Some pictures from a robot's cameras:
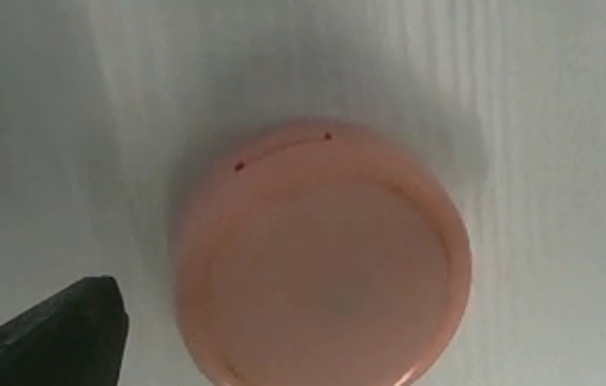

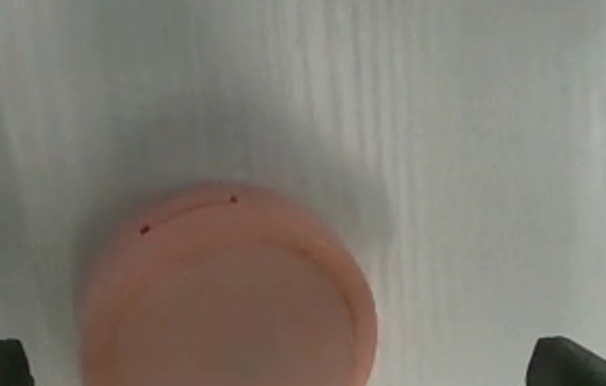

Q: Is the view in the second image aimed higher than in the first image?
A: Yes
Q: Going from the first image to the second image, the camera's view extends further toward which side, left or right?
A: Right
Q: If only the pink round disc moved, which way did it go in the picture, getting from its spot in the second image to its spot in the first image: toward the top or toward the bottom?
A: Toward the top
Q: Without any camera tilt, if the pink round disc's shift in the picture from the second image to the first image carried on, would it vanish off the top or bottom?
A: Top
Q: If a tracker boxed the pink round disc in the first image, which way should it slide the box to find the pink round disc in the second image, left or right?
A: Left
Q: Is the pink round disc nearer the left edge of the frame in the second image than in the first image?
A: Yes
